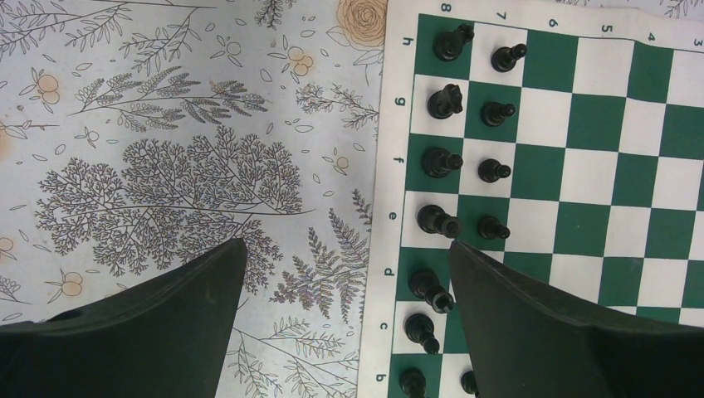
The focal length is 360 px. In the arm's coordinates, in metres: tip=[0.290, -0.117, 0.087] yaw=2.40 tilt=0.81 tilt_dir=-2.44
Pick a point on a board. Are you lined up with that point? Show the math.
Board: at (597, 202)
Spot straight below the gripper: (333, 223)
Error right in the picture: about 0.185 m
Error up in the picture: about 0.013 m
Picture right, in the arm's axes = (cos(yaw), sin(yaw)) = (cos(2.40), sin(2.40)) = (-0.737, 0.675)
Picture up, in the arm's axes = (-sin(yaw), cos(yaw)) = (-0.675, -0.737)
Move = error right * picture right + error up * picture up = 0.185 * (-0.737, 0.675) + 0.013 * (-0.675, -0.737) = (-0.145, 0.115) m
New position = tip + move = (0.290, -0.117) + (-0.145, 0.115) = (0.145, -0.002) m
Length of the move = sqrt((-0.145)^2 + 0.115^2) = 0.185 m
Lined up (within 0.02 m)? 0.185 >= 0.02, so no
